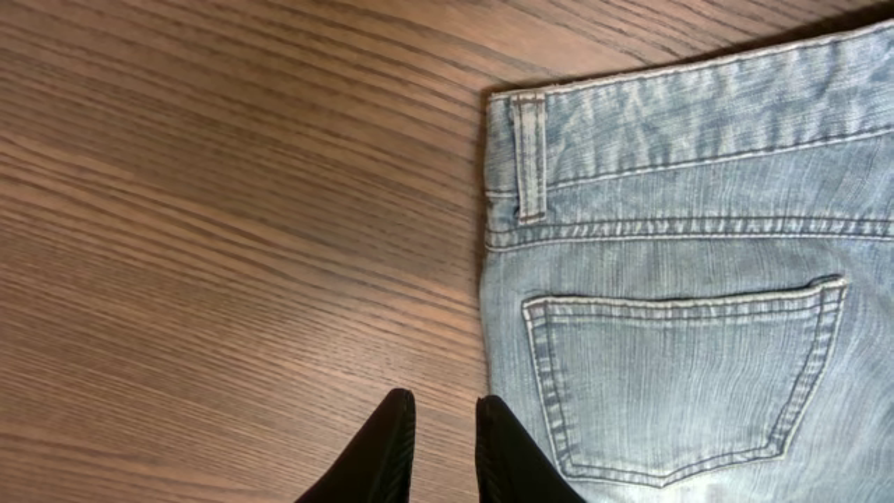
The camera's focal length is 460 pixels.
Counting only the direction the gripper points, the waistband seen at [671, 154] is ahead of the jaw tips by 12.5 centimetres.
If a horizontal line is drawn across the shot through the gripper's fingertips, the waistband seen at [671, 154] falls above it.
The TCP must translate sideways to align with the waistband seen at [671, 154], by 9.7 centimetres to the right.
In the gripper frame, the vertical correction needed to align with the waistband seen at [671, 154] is 2.4 centimetres up.
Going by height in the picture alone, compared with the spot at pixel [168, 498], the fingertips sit higher.
